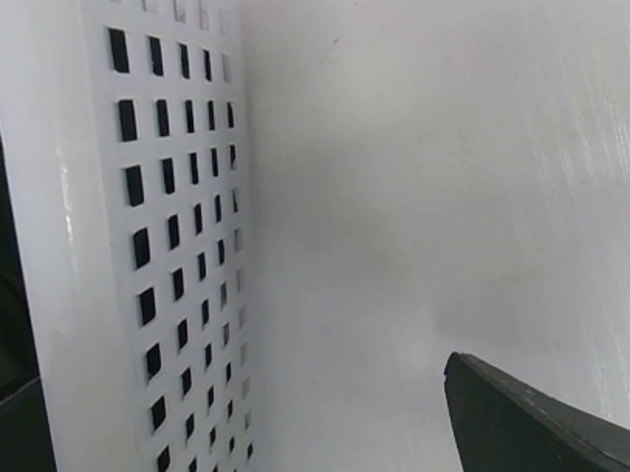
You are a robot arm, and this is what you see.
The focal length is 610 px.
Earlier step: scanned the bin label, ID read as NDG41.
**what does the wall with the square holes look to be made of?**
It looks like smooth white molded plastic.

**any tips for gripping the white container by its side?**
Pinch the rim gently, avoid snagging the holes.

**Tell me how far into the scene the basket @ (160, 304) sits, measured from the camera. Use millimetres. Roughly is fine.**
106

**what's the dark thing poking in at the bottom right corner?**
It looks like a black gripper finger or jaw tip.

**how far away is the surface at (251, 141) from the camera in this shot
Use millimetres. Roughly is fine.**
175

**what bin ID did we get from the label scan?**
NDG41

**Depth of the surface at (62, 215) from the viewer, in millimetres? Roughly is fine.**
68

